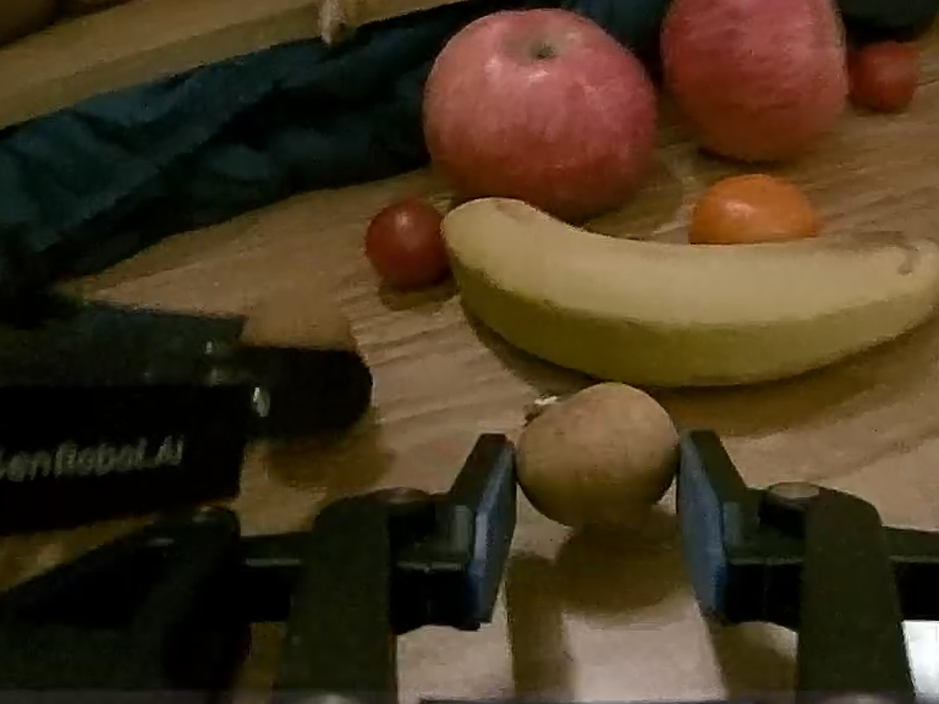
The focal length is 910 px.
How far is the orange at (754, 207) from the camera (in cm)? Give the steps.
Actual size ≈ 3.0 cm
Endpoints: (693, 211), (812, 205)
Size in the image = √((812 − 693)² + (211 − 205)²) = 119 px
Depth = focal length × actual size ÷ size in the image = 910 × 3.0 ÷ 119 = 22.9 cm
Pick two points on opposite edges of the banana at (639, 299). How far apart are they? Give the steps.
Actual size ≈ 10.7 cm
Endpoints: (458, 280), (911, 328)
Size in the image = √((911 − 458)² + (328 − 280)²) = 456 px
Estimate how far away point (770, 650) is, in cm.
14.4
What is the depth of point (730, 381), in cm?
19.1
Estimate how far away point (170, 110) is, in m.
0.265
